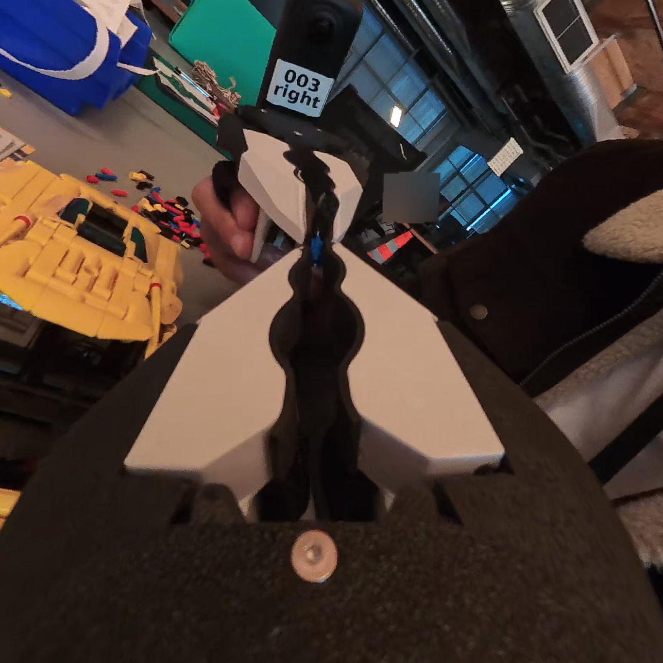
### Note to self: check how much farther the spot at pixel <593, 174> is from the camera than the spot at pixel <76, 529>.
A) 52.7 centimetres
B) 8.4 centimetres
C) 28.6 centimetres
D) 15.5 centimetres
C

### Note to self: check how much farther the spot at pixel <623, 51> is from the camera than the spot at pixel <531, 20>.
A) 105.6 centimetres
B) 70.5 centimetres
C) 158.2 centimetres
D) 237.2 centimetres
B

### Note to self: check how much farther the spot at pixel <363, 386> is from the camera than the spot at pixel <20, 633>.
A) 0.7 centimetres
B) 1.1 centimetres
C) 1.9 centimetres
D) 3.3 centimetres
D

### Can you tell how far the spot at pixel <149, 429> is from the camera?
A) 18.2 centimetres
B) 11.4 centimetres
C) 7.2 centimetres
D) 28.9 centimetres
C

